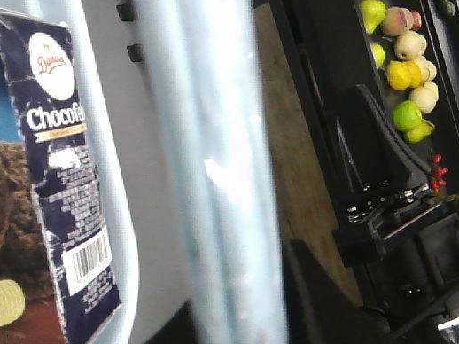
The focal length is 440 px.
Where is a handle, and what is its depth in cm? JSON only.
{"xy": [217, 189], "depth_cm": 6.0}
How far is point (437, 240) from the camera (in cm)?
25.8
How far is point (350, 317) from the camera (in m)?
0.080
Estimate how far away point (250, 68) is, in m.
0.061
